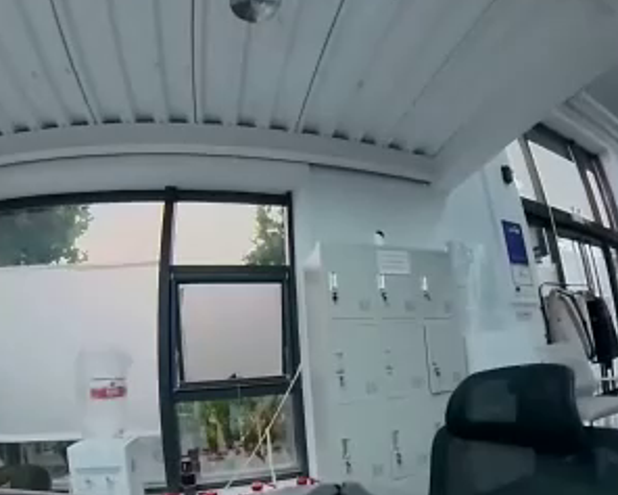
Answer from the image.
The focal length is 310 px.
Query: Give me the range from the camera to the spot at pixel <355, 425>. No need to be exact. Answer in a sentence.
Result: In this image, the depth of the spot at pixel <355, 425> is roughly 1.4 m.
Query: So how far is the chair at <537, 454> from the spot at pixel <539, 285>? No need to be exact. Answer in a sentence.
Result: distance from the chair at <537, 454> to the spot at pixel <539, 285> is roughly 3.0 m
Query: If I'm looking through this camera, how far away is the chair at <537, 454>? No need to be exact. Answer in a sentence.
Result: From where the picture was taken, the chair at <537, 454> is about 0.4 m away.
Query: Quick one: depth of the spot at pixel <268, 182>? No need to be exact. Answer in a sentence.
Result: The estimated depth of the spot at pixel <268, 182> from the camera is 2.6 m.
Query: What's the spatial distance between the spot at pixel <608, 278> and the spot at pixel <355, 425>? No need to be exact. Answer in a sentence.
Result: distance from the spot at pixel <608, 278> to the spot at pixel <355, 425> is roughly 4.9 m
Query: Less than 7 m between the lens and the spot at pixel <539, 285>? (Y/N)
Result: Y
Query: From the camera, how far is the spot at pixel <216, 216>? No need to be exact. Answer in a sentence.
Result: The distance from the camera to the spot at pixel <216, 216> is 2.5 m.
